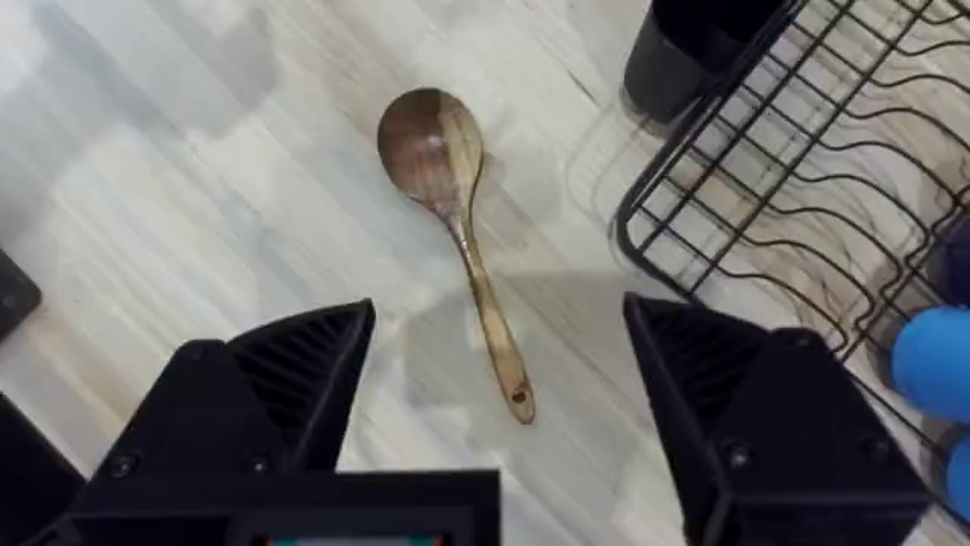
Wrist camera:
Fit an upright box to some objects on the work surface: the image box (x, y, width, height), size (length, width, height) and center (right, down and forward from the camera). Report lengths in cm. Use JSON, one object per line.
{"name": "wooden spoon", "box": [377, 88, 158, 337], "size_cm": [23.5, 6.7, 2.1], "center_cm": [-2.0, -0.8, 38.3]}

